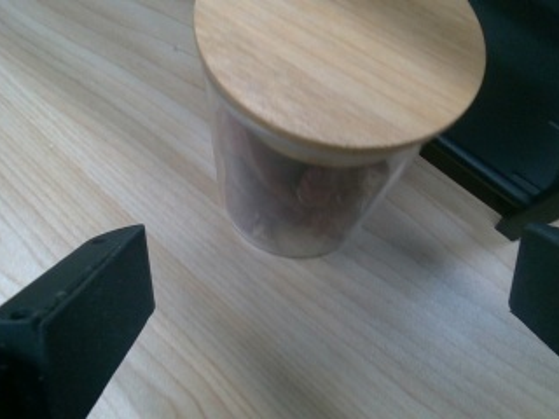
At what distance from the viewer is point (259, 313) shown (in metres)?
0.14

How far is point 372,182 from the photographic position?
10.1 cm

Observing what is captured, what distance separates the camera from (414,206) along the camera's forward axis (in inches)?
6.47

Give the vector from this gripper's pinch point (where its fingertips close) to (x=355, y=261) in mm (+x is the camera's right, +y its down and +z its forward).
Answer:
(17, 14, 41)

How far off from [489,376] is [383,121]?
11.8cm

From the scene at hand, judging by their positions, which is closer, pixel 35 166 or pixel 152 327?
pixel 152 327

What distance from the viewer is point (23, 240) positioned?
144 mm

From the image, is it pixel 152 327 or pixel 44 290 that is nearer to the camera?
pixel 44 290

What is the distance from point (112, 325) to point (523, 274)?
0.282ft

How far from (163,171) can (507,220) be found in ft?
0.48

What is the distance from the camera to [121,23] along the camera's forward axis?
19.0cm

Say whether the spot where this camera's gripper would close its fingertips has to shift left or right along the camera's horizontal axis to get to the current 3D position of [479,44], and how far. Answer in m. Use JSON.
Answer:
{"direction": "right", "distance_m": 0.034}

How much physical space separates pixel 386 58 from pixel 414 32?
0.01 m

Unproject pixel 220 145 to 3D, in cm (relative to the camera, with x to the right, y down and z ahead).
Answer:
(-1.6, -1.8, 10.6)

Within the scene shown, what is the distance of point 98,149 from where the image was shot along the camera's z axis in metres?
0.16

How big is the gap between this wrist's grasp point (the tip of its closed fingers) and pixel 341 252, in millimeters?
45

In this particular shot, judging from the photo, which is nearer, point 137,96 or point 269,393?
point 269,393

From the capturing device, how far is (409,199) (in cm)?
16.6

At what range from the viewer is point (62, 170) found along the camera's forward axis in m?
0.16

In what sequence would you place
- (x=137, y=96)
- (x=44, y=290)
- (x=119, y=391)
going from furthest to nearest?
(x=137, y=96) → (x=119, y=391) → (x=44, y=290)

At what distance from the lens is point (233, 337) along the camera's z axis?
0.14 meters

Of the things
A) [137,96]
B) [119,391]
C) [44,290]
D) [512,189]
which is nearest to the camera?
[44,290]

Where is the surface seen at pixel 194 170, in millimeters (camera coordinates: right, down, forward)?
(-36, -17, 162)

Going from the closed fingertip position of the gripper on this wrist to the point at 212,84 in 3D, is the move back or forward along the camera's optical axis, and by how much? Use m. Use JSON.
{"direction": "back", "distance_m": 0.031}

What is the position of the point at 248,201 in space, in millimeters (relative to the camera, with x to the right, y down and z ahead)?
(-10, -2, 120)

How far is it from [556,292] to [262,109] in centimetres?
6.9

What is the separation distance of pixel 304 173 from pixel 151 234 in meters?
0.08
